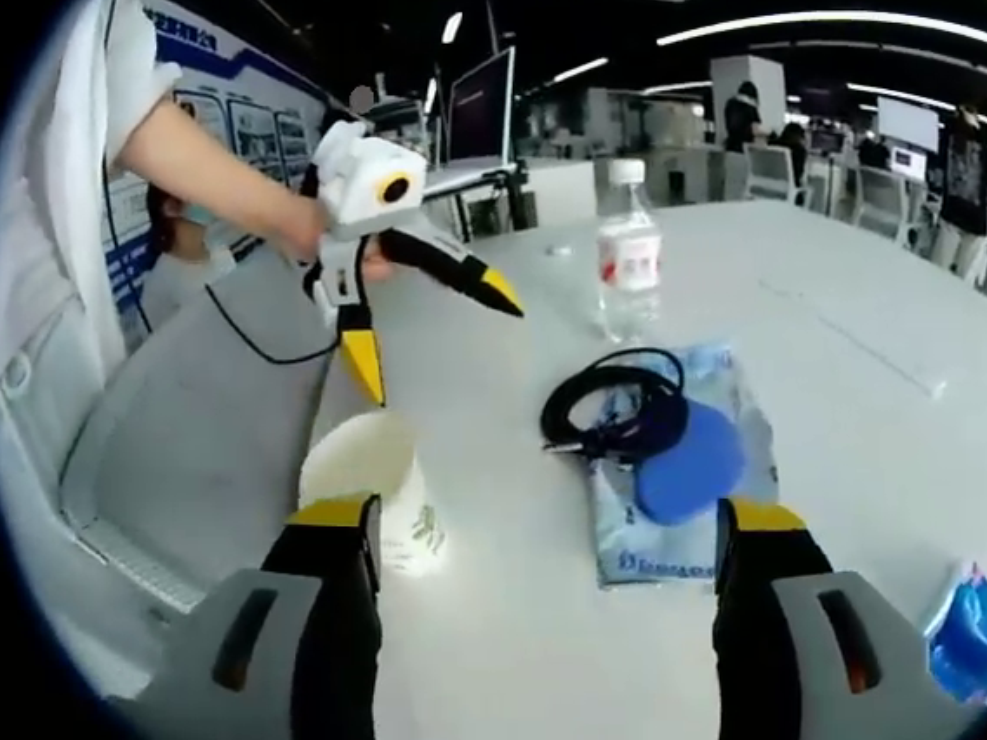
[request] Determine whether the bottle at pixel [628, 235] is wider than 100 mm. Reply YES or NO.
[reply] NO.
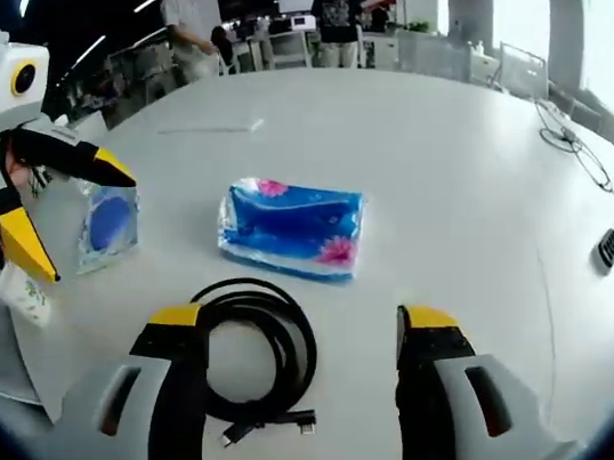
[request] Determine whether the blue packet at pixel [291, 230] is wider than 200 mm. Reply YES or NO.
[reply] NO.
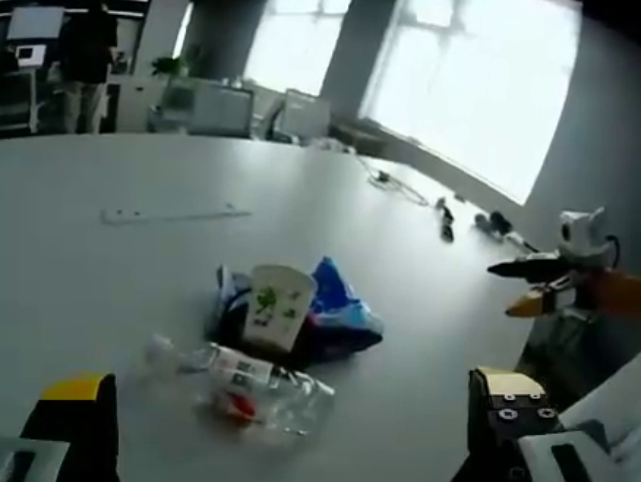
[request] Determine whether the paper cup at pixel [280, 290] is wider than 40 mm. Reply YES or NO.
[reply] YES.
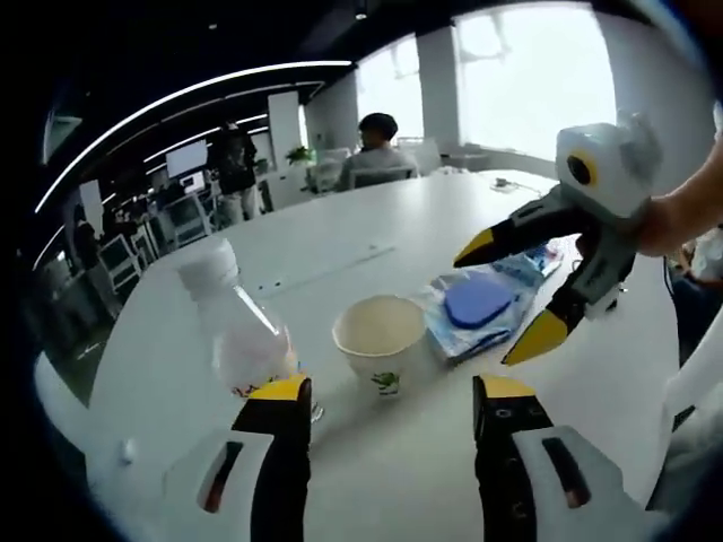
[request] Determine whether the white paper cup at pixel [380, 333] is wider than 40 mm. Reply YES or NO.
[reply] YES.
